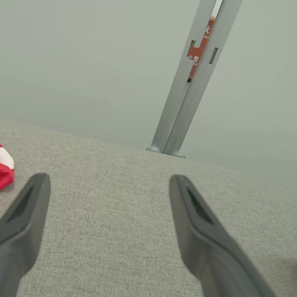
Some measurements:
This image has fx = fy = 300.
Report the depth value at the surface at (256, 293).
Roughly 65mm from the viewpoint.
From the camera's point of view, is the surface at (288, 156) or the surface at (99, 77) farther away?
The surface at (288, 156) is farther.
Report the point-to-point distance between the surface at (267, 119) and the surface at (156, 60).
Straight line: 307mm.
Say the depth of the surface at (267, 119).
Estimated at 773mm.
